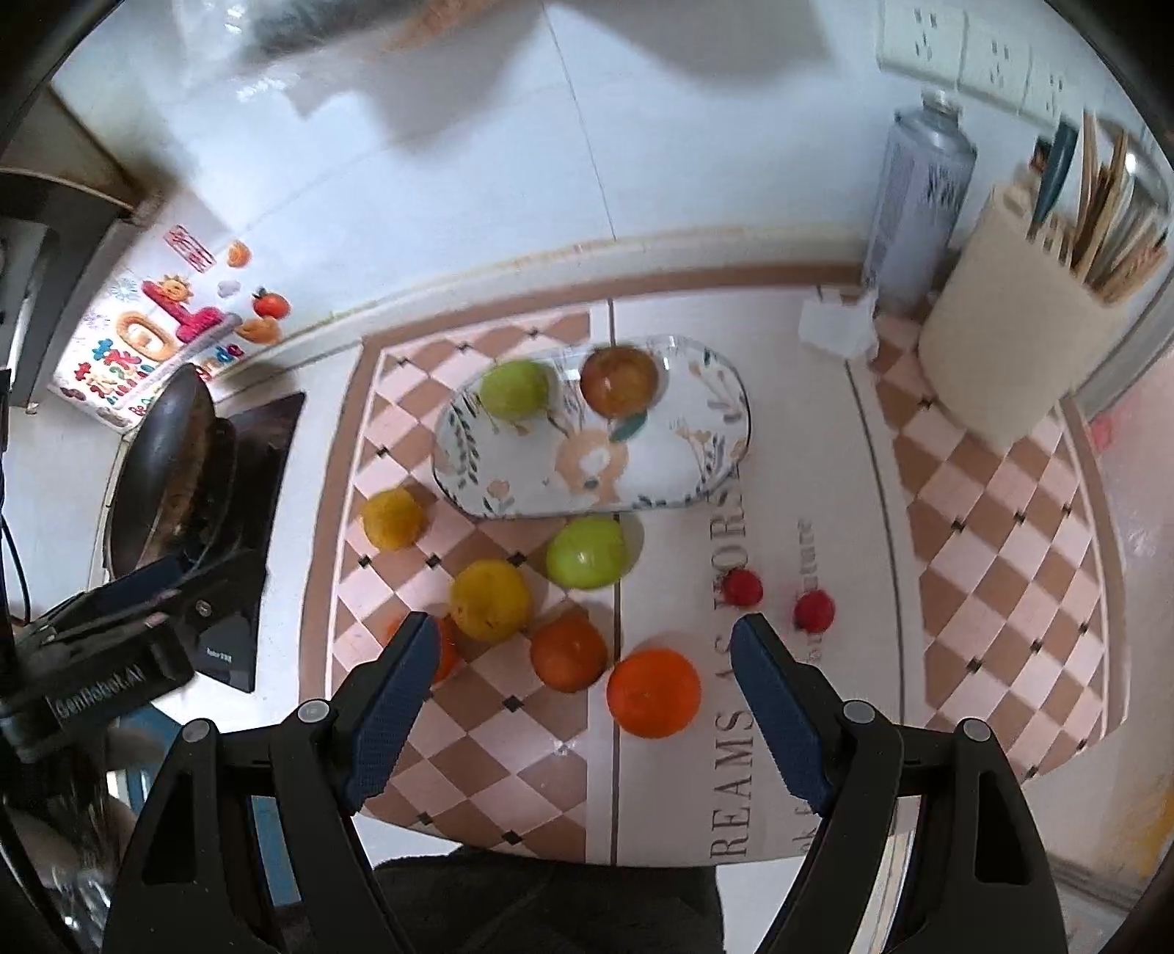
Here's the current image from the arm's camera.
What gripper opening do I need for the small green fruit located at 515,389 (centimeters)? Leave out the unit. 6.0
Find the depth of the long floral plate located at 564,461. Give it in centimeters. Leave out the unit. 38.6
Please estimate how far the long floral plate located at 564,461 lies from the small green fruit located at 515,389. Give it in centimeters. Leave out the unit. 7.5
